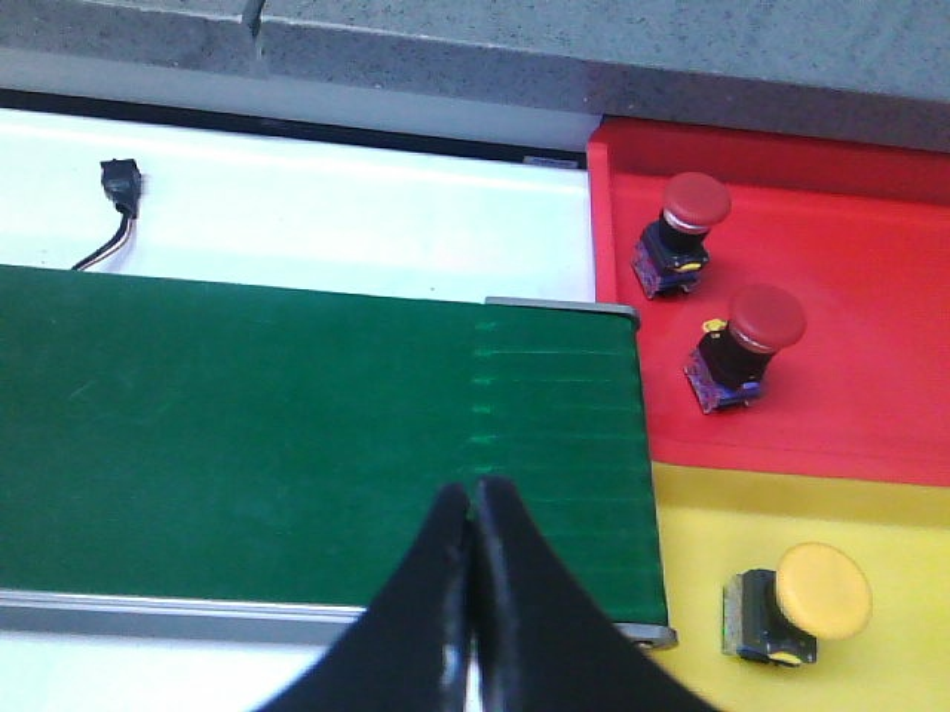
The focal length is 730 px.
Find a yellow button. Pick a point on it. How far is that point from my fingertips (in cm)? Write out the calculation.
Where the fingertips would meet: at (488, 539), depth ≈ 11.7 cm
Yellow button: at (823, 589), depth ≈ 29.4 cm
Ahead = object depth - fingertip depth = 29.4 - 11.7 = 17.7 cm
Right of the fingertips ≈ 13.7 cm
Down from the fingertips ≈ 6.8 cm
Distance = √(ahead² + right² + down²) = √(17.7² + 13.7² + 6.8²) = 23.4 cm
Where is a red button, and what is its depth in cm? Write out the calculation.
Location: (698, 199)
Opposite edges: (665, 191), (729, 207)
Span in pixels = √((729 - 665)² + (207 - 191)²) = 66 px
Real span ≈ 3.6 cm
Depth = focal length · real span / span in pixels = 730 · 3.6 / 66 = 39.8 cm
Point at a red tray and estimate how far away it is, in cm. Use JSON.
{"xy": [839, 223], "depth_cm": 51.1}
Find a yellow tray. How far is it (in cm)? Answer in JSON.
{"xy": [731, 522], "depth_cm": 38.3}
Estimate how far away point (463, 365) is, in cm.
34.3
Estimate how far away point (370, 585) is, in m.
0.286
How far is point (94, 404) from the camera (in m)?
0.316
